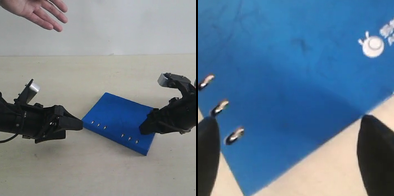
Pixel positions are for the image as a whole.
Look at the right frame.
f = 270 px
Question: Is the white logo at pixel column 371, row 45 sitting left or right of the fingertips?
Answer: right

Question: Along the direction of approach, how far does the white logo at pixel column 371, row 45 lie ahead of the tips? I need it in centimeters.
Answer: 2.3 centimeters

